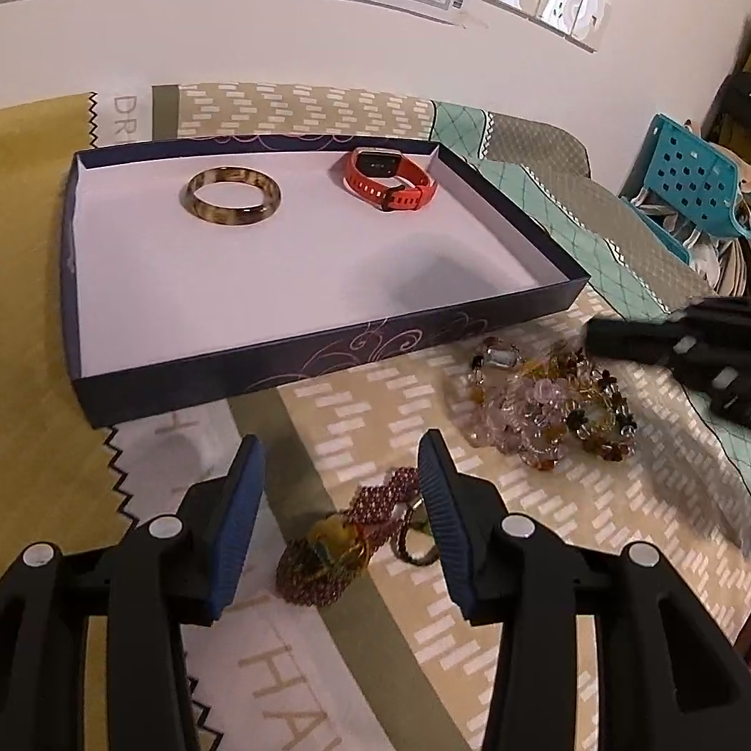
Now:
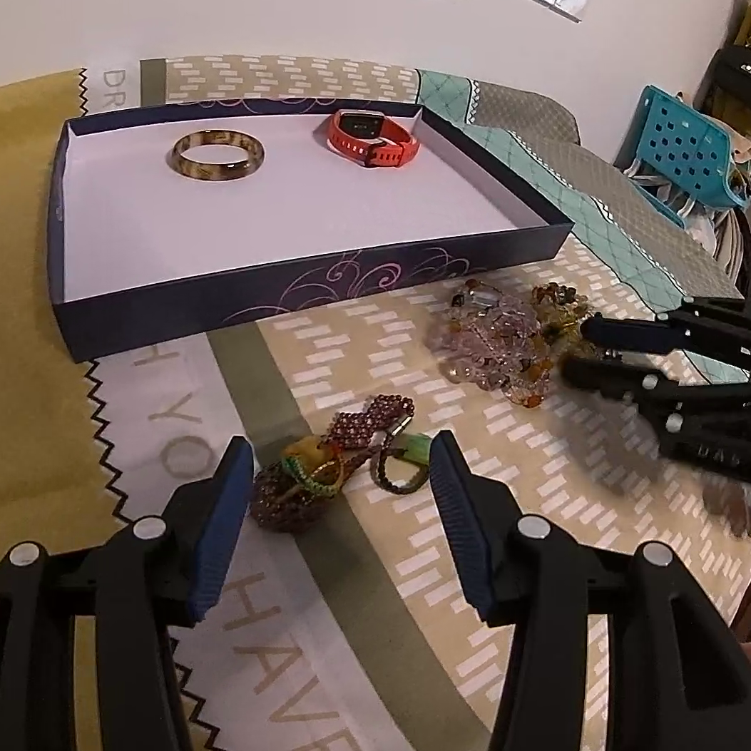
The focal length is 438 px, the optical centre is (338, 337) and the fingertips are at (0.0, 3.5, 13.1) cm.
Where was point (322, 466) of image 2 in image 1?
[348, 549]
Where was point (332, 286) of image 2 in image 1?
[355, 354]
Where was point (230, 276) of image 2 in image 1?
[255, 350]
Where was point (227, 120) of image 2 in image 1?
[243, 157]
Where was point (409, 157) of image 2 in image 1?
[427, 200]
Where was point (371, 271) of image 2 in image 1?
[394, 338]
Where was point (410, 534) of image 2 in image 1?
[428, 604]
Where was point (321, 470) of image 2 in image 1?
[347, 554]
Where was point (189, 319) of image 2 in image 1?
[210, 389]
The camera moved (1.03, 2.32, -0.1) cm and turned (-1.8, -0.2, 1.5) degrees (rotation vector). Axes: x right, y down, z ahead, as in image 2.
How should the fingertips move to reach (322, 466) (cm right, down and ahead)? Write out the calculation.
Match in image 1: (348, 549)
Lens distortion: too large to triangulate
Depth ≈ 13.0 cm
Right of the camera = (x − centre x) × depth / focal length = (322 − 338) × 13.0 / 438 = -0.5 cm
Down from the camera = (y − centre y) × depth / focal length = (466 − 337) × 13.0 / 438 = 3.8 cm
From the fingertips = (right, down, depth) − fingertips = (-0.5, 3.8, 13.0) − (0.0, 3.5, 13.1) = (-0.5, 0.3, -0.1) cm
Would closing now pinch that exact spot? yes
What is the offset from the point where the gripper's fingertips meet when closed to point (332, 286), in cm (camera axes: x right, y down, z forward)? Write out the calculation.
Match in image 1: (355, 354)
Lens distortion: small
Without the rotation = (355, 354) rotated by (1.8, 0.2, -1.5) degrees = (357, 340)
Parallax in y = 340 − 286 = 54 px
Pixels from centre = 340 − 337 = 3 px
Depth = (focal length × move down − pixels from centre × move ahead) / parallax = (438 × 2.32 − 3 × (-0.1)) / 54 = (1016.16 − (-0.3)) / 54 = 1016.46 / 54 = 18.8 cm
Right of the camera = (x − centre x) × depth / focal length = (332 − 338) × 18.8 / 438 = -0.3 cm
Down from the camera = (y − centre y) × depth / focal length = (286 − 337) × 18.8 / 438 = -2.2 cm
From the fingertips = (right, down, depth) − fingertips = (-0.3, -2.2, 18.8) − (0.0, 3.5, 13.1) = (-0.3, -5.7, 5.7) cm
Would closing now pinch that exact spot? no
